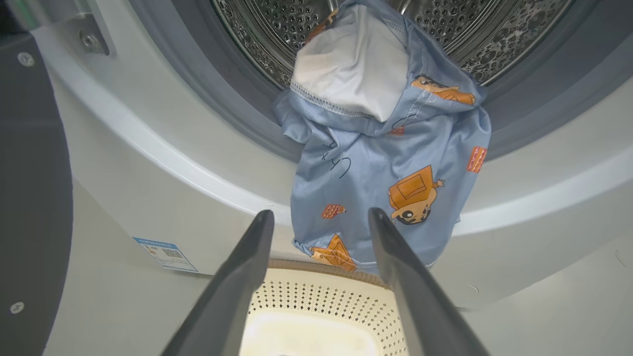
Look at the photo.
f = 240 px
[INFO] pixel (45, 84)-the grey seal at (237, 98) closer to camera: Pixel (45, 84)
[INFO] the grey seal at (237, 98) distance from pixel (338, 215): 12.9 cm
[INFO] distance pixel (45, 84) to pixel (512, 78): 32.0 cm
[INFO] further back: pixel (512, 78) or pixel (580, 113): Pixel (512, 78)
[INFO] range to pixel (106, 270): 43.2 cm
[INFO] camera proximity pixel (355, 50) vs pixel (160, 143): Pixel (355, 50)
